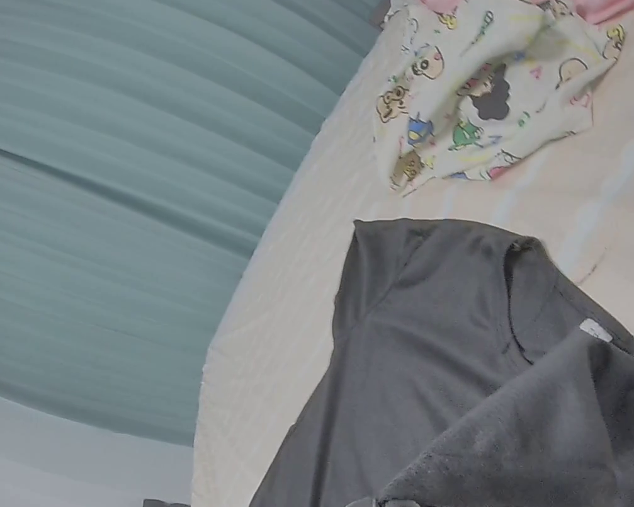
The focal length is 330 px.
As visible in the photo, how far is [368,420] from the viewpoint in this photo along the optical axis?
0.911 feet

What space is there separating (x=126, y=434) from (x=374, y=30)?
117.95 inches

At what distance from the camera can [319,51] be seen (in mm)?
1424

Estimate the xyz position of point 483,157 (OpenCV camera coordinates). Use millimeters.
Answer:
(146, -92, 273)

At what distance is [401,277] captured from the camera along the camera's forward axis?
33.0 centimetres

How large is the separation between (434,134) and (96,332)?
2116 mm

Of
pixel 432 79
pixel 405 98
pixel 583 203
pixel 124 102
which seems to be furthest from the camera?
pixel 124 102

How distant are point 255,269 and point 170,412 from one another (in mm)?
1664

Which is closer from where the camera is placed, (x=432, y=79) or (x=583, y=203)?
(x=583, y=203)

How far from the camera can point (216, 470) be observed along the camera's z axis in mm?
697

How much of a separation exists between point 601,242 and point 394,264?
0.212 m

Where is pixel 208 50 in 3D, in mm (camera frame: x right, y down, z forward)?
(-480, -886, 1339)

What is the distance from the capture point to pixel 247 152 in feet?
5.078

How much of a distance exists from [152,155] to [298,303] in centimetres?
126.2

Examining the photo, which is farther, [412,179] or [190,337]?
[190,337]

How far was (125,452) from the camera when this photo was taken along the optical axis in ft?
6.486

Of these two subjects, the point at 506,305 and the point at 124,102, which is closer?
the point at 506,305

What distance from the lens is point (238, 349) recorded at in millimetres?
926

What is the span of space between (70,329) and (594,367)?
7.559ft

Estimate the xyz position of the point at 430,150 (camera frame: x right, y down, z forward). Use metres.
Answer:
(0.125, -0.121, 0.360)

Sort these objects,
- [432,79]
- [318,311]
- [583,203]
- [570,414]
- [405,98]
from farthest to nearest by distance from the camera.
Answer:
[318,311]
[405,98]
[432,79]
[583,203]
[570,414]

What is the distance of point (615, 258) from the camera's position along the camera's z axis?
0.482ft

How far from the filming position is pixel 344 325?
1.251 ft
